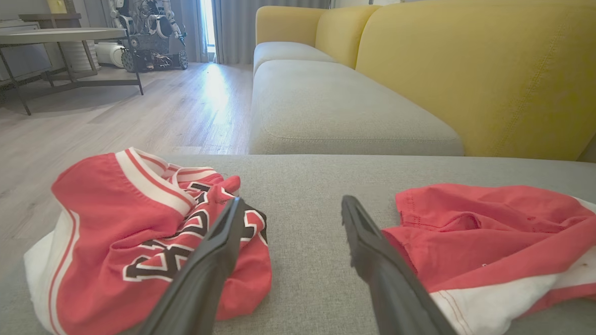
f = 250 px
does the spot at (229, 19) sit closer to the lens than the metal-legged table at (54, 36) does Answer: no
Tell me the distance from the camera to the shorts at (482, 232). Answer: roughly 0.22m
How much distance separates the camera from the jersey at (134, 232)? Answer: roughly 0.17m
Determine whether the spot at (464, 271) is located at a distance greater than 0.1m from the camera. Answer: yes
